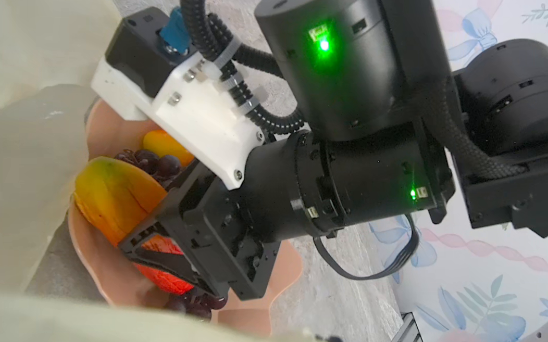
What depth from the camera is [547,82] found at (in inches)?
5.43

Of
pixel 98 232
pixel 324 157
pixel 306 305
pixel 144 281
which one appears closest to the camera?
pixel 324 157

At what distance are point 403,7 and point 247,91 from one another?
0.317 ft

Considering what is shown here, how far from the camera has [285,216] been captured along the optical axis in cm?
19.1

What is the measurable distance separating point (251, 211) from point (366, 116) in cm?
8.8

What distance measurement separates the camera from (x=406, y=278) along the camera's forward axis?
0.771 m

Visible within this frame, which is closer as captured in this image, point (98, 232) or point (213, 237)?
point (213, 237)

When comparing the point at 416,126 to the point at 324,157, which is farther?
the point at 324,157

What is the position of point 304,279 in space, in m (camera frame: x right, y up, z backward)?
(0.050, -0.148, -0.520)

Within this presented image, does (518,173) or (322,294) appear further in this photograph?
(322,294)

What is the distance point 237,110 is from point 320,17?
89 mm

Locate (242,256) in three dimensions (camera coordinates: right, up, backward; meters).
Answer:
(-0.015, -0.042, -0.191)

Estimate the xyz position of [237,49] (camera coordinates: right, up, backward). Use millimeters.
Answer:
(-17, 58, -180)

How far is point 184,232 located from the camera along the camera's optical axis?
0.614 ft

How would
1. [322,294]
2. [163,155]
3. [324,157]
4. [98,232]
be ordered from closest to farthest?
[324,157]
[98,232]
[163,155]
[322,294]

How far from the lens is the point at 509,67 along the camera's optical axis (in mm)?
152

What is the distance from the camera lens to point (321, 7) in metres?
0.112

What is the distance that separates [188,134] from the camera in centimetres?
19.0

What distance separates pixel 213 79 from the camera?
0.613ft

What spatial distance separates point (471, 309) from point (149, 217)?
2.358 ft

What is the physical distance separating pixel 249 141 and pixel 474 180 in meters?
0.121

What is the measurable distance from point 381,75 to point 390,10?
0.071 feet

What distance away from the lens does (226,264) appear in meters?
0.189
